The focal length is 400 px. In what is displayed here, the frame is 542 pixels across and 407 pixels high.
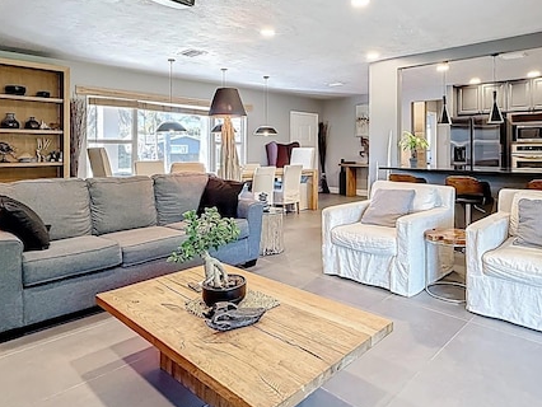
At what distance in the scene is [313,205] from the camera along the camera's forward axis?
7855mm

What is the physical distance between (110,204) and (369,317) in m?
2.60

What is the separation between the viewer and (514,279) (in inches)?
101

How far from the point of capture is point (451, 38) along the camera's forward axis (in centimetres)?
429

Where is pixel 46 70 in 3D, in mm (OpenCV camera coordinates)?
(-3097, -1865, 5604)

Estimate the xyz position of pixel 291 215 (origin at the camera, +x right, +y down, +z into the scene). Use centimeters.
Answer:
(39, 19, 709)

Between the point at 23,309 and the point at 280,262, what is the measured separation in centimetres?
223

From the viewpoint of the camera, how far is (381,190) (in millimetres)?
3788

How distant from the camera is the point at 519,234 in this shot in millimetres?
2857

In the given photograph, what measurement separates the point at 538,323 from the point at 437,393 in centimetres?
109

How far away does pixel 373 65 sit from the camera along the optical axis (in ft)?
18.5

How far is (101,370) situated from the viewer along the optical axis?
2.29 meters

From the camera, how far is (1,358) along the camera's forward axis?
2.46 m

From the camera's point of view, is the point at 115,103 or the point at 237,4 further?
the point at 115,103

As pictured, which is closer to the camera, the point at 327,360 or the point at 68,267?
the point at 327,360

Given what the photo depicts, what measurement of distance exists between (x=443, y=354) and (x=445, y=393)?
1.28 feet

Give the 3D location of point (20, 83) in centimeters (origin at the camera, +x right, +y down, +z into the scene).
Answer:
(-348, -171, 570)

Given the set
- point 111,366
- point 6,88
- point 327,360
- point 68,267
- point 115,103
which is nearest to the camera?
point 327,360

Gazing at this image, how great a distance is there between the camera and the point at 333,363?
4.94 feet

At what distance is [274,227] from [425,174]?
6.68 ft

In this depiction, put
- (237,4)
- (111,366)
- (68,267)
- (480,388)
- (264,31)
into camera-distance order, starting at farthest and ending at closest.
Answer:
1. (264,31)
2. (237,4)
3. (68,267)
4. (111,366)
5. (480,388)

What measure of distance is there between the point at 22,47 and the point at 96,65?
3.79 feet

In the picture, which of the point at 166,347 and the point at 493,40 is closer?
the point at 166,347
